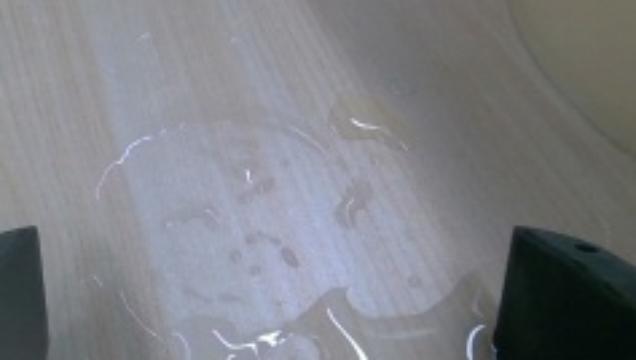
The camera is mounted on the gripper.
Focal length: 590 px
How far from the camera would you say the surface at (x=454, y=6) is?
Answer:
About 15.6 centimetres.
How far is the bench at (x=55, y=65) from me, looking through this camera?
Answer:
About 12.9 centimetres.
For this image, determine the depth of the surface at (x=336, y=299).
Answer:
About 10.8 centimetres.
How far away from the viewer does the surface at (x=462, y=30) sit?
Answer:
About 15.1 centimetres.
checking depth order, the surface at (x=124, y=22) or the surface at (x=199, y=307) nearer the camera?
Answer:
The surface at (x=199, y=307).
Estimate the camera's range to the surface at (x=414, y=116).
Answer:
About 13.4 centimetres.
